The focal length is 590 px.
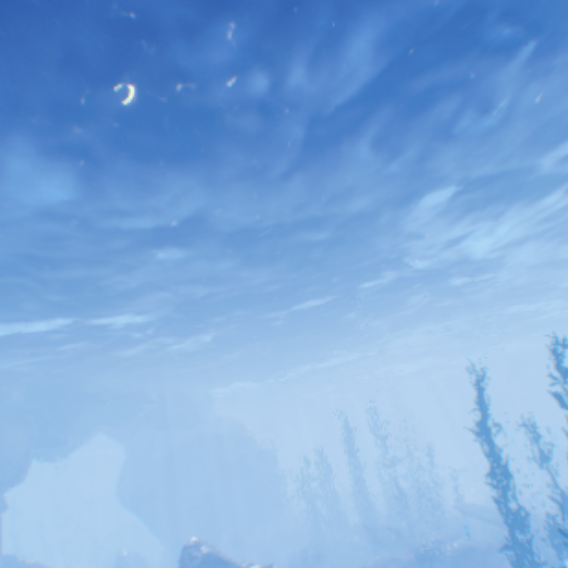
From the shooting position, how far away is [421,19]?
33.4ft

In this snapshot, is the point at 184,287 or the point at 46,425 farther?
the point at 46,425

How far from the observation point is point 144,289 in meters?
19.9

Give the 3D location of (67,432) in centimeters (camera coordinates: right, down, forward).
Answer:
(-1140, 799, 3126)

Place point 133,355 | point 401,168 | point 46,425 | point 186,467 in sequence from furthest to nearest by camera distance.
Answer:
point 186,467 > point 46,425 > point 133,355 > point 401,168

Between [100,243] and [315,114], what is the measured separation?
6.97 m

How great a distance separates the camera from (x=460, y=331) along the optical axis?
43.3 metres

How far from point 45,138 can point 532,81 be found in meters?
9.96

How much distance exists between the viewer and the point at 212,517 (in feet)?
118

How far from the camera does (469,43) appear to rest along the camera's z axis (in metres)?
11.0

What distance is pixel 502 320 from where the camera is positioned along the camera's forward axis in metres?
42.7

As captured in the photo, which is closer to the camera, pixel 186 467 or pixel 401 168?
pixel 401 168

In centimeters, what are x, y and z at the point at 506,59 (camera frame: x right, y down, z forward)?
(443, -439, 1177)

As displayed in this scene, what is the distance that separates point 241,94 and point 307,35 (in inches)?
68.3

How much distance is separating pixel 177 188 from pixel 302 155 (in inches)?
117

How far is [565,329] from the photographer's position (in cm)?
5674

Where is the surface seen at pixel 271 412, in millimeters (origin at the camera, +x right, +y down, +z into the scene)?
(-1408, 15880, 70781)

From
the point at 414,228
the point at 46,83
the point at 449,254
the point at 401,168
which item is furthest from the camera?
the point at 449,254

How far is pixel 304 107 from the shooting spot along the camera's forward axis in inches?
469

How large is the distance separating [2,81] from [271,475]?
1297 inches

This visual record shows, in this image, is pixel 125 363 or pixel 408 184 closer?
pixel 408 184

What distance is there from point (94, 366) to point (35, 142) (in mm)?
19247

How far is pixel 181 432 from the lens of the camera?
125 ft
